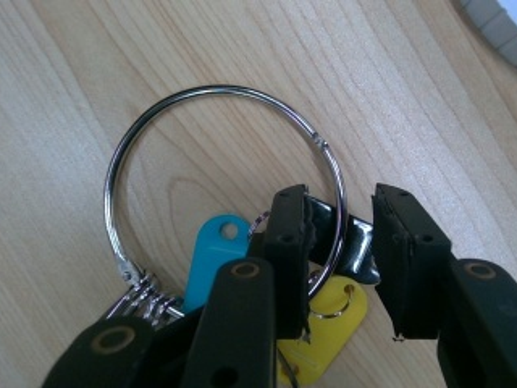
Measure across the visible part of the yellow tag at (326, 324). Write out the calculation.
Actual size ≈ 4.0 cm
Endpoints: (292, 368), (358, 285)
Apparent size = √((358 - 292)² + (368 - 285)²) = 106 px
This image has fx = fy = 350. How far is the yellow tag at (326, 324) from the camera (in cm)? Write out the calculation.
Depth = focal length · actual size / apparent size = 350 · 4.0 / 106 = 13.2 cm
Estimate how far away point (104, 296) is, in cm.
13.0
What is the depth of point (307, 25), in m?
0.13
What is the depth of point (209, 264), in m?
0.13
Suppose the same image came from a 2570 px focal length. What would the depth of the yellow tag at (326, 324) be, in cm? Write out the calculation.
Depth = focal length · actual size / apparent size = 2570 · 4.0 / 106 = 97.0 cm
